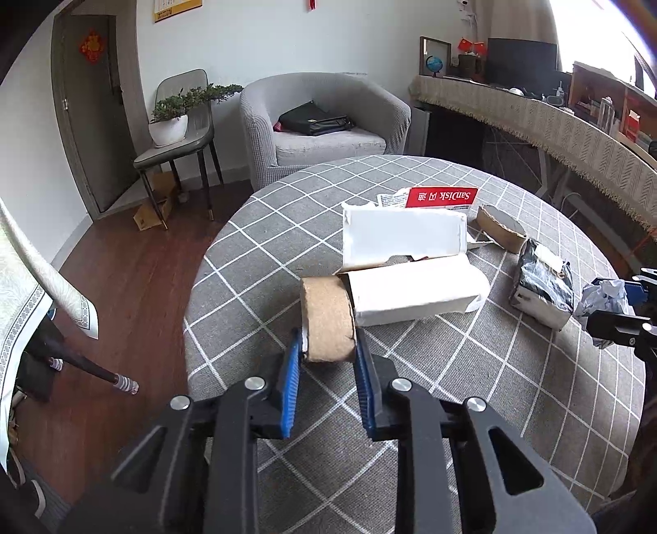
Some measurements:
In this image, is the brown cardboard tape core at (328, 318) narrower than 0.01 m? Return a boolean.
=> false
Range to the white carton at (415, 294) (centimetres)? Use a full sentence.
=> The distance between the lens and the white carton at (415, 294) is 12.4 cm.
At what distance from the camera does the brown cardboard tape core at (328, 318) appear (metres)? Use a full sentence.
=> Relative to the camera, the brown cardboard tape core at (328, 318) sits at a depth of 0.113 m.
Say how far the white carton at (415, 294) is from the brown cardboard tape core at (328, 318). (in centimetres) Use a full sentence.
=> A straight line from the white carton at (415, 294) to the brown cardboard tape core at (328, 318) would be 4.7 cm long.
